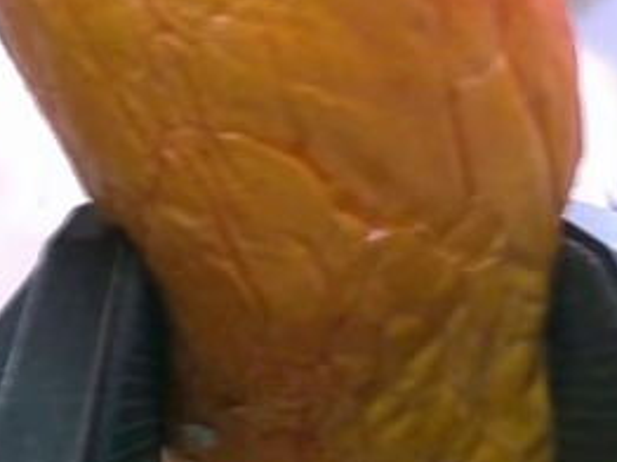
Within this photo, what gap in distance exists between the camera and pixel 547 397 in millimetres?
80

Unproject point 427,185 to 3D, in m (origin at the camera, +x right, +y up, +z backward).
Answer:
(0.009, 0.003, -0.069)

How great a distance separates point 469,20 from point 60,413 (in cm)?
4.0

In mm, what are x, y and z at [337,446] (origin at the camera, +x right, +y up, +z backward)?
(2, -17, -77)

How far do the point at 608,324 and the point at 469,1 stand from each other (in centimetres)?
2.6

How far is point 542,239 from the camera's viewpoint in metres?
0.075

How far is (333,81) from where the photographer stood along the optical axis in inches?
2.60

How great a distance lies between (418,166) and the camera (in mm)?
69

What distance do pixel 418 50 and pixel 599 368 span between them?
28mm

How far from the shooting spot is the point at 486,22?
69 mm

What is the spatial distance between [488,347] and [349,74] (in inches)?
0.98

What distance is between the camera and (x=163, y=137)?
68mm

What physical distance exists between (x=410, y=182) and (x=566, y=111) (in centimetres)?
1.6

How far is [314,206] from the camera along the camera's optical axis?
6.8 cm

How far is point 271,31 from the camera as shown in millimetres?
65

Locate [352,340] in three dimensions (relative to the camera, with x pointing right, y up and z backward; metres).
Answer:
(0.003, -0.008, -0.072)

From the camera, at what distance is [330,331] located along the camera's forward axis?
0.071 meters
